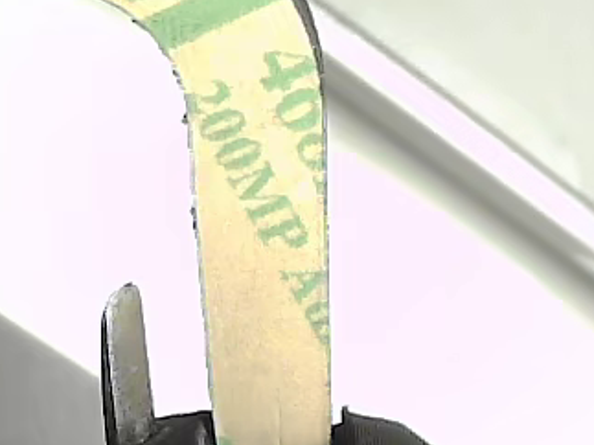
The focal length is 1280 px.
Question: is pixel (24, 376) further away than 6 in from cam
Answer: yes

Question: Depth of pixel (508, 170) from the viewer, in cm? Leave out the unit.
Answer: 26.0

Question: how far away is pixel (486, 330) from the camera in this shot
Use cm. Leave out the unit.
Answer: 31.5

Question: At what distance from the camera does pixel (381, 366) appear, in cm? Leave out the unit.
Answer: 31.0

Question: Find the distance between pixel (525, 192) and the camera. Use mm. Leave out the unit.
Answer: 262

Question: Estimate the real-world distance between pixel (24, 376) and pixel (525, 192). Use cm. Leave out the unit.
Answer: 12.2

